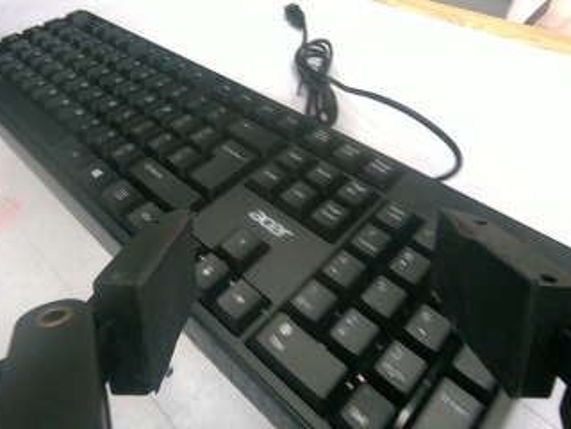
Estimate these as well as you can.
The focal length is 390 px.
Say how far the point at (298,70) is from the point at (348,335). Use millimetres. 228
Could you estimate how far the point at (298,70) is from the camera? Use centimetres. 30.5
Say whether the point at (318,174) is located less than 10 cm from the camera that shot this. No.
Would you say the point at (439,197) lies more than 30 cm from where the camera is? No.
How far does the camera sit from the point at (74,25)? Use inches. 13.3
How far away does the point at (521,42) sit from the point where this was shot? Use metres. 0.343
